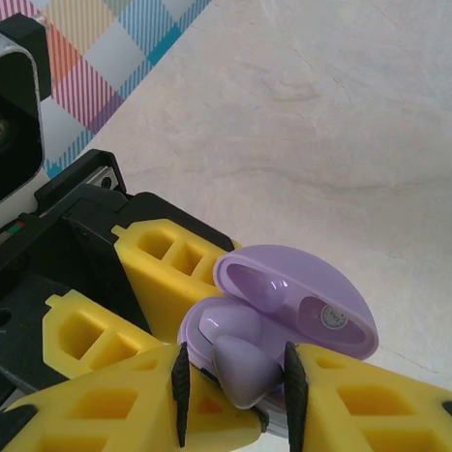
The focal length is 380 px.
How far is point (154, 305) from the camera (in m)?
0.127
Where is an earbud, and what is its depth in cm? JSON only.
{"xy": [248, 374], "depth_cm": 8.9}
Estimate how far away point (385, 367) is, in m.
0.318
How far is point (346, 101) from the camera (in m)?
0.453
